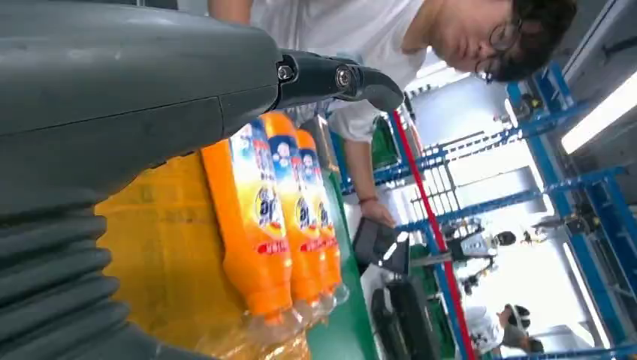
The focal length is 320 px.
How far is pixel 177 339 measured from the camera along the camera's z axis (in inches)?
10.89

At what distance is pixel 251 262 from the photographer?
1.089ft

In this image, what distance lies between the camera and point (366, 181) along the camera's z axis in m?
0.98

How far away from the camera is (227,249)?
0.34 m

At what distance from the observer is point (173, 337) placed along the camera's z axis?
0.899 feet

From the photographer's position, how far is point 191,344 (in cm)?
28.8

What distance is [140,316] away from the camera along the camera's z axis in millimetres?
251

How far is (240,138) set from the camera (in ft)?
1.20

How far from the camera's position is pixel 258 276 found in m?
0.33
